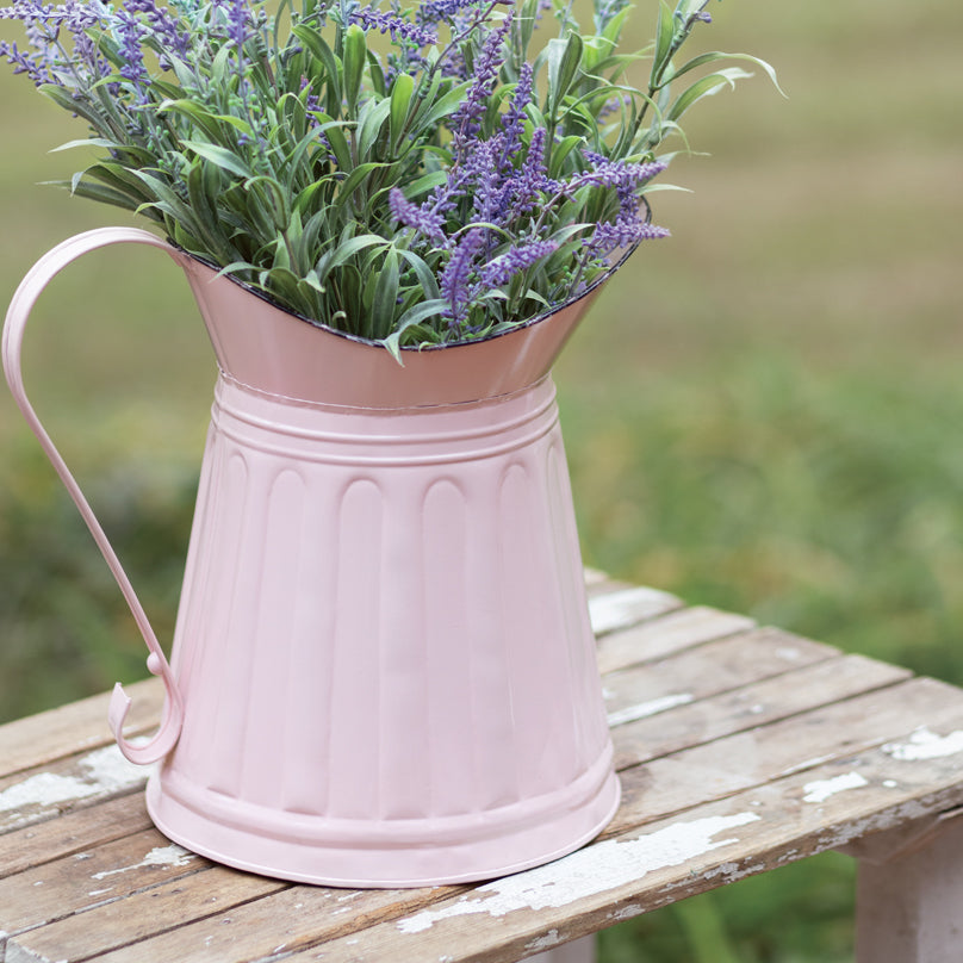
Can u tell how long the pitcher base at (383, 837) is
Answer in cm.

18.0cm

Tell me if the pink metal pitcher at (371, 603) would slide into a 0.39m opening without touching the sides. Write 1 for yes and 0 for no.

1

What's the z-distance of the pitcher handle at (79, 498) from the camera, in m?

1.010m

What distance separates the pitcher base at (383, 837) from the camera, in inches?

40.1in

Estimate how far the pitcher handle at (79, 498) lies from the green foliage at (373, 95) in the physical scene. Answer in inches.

7.9in

